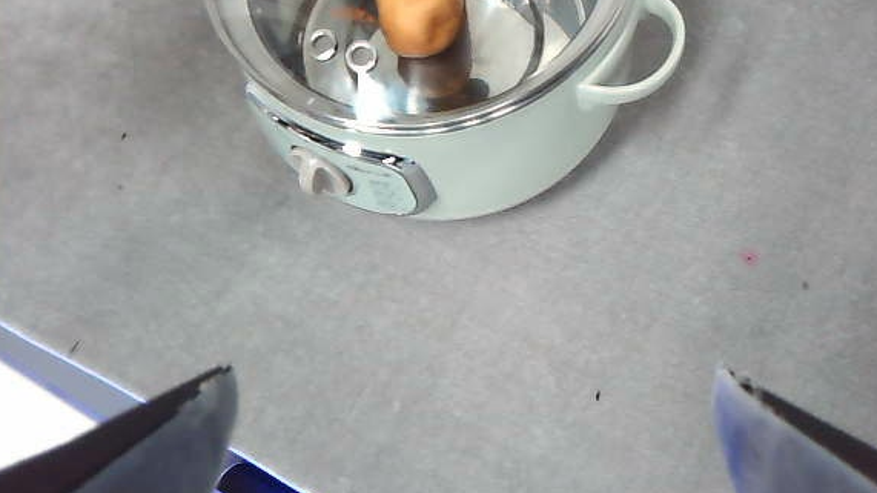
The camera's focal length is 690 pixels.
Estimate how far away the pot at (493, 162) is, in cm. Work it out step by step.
Physical size ≈ 23.8 cm
Edges: (231, 52), (682, 52)
Size in the image = 682 − 231 = 451 px
Distance from the camera = focal length × physical size / size in the image = 690 × 23.8 / 451 = 36.4 cm
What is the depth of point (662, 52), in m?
0.501
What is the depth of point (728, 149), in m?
0.474
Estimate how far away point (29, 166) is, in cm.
51.5
